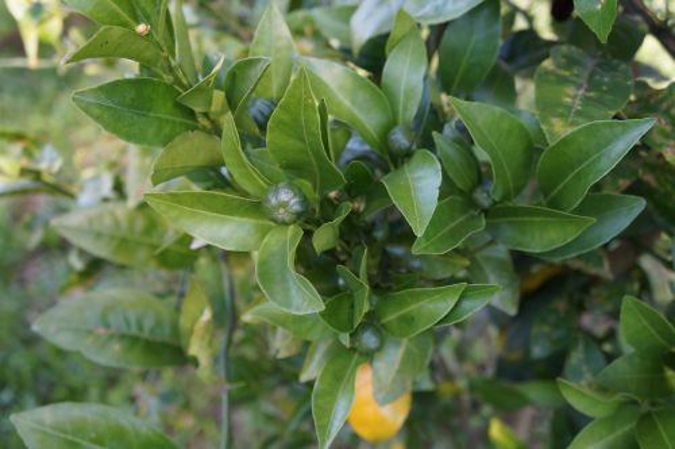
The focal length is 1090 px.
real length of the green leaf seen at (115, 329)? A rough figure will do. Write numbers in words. eight centimetres
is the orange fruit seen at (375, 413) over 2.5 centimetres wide yes
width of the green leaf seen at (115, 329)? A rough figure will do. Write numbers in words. four centimetres
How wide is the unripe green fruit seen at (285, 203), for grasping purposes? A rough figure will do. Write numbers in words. two centimetres
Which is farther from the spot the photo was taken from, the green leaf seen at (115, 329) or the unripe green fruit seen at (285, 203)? the green leaf
